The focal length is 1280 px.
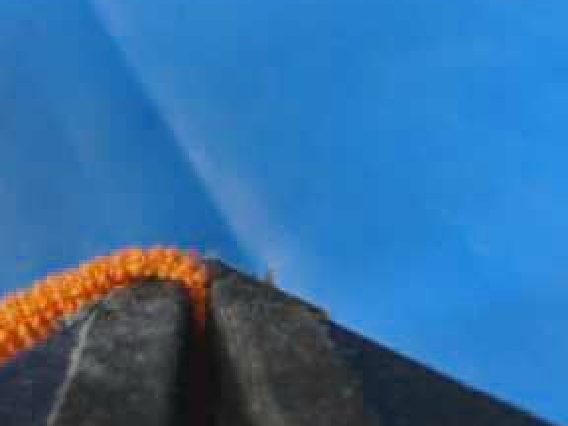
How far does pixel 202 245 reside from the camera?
0.27 m

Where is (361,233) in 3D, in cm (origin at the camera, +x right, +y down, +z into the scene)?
(1.6, 0.4, 27.3)

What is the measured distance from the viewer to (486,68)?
28.4cm

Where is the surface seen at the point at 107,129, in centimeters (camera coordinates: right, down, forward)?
(-3.8, -1.8, 27.5)

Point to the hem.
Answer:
(113, 277)

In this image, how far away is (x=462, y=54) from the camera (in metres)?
0.28

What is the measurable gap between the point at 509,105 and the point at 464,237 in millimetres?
31

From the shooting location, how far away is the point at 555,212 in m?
0.28

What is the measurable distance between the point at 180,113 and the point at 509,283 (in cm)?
7.8

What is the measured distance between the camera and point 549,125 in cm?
28.1

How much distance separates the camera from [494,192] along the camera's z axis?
0.28 meters

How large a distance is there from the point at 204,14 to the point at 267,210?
46 millimetres

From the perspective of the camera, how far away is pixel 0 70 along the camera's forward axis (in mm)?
277

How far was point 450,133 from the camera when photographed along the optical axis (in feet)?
0.92

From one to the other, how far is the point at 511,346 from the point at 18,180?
0.11 meters
